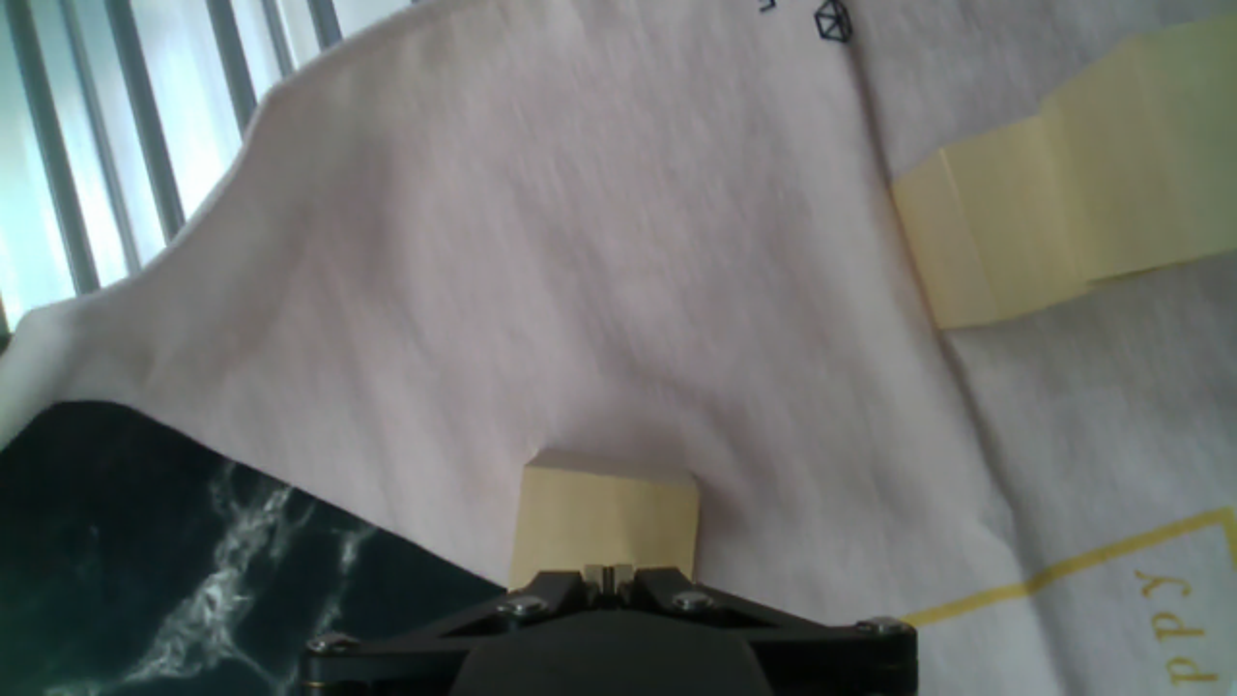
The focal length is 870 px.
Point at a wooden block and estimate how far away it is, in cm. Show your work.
Pixel: (607, 511)
Opposite edges: (519, 517), (694, 535)
Apparent span = sqrt((694 - 519)**2 + (535 - 517)**2) = 176 px
Real span ~ 5.7 cm
Distance from the camera = focal length * real span / apparent span = 870 * 5.7 / 176 = 28.2 cm
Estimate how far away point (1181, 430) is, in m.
0.34
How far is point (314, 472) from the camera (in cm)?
34.3
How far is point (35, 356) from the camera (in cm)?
27.3
